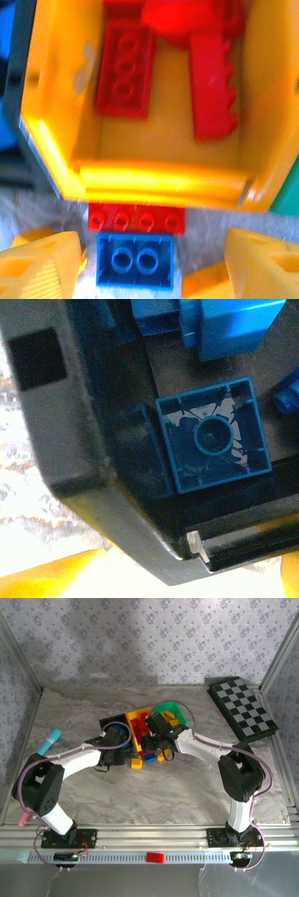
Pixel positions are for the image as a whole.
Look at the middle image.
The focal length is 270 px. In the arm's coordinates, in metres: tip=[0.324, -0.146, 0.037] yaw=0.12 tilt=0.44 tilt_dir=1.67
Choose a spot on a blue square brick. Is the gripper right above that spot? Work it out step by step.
Blue square brick: at (213, 433)
Going straight down, the gripper lands at: (194, 563)
Gap right in the image: about 0.007 m
Gap up in the image: about 0.044 m
Image right, in the arm's axes = (cos(yaw), sin(yaw)) = (cos(0.12), sin(0.12)) = (0.993, 0.120)
Image up, in the arm's axes = (-sin(yaw), cos(yaw)) = (-0.120, 0.993)
Move = gap right * image right + gap up * image up = 0.007 * (0.993, 0.120) + 0.044 * (-0.120, 0.993) = (0.002, 0.045) m
Target = tip + move = (0.324, -0.146) + (0.002, 0.045) = (0.326, -0.101) m
Length of the move = sqrt(0.002^2 + 0.045^2) = 0.045 m
Lined up (within 0.02 m)? 0.045 >= 0.02, so no
